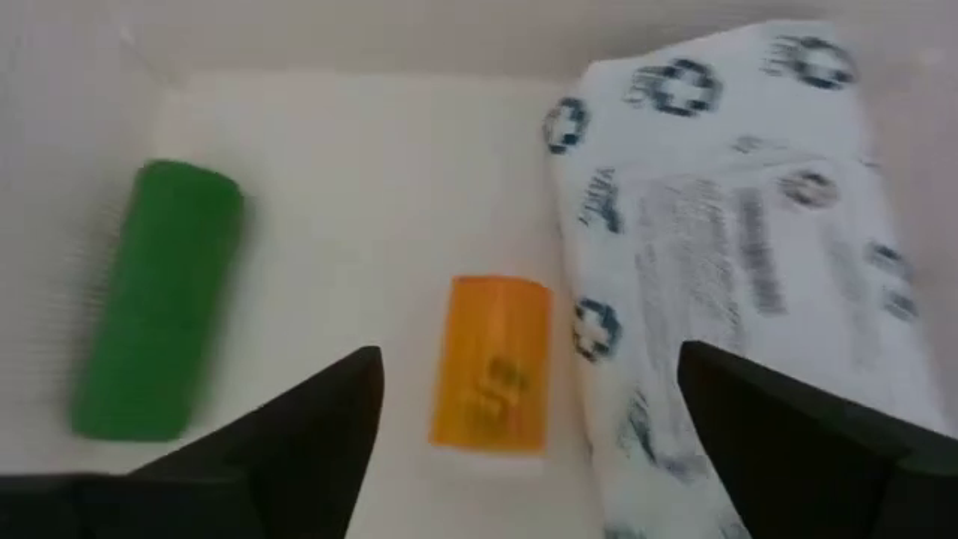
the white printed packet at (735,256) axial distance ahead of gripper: 0.057 metres
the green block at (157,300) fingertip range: 0.167 metres
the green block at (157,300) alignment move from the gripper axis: 0.143 metres to the left, 0.021 metres down
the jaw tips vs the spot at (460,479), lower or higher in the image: higher
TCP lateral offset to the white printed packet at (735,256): 0.074 metres to the right
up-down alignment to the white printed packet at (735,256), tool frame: 0.006 metres up
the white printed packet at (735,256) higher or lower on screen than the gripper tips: higher
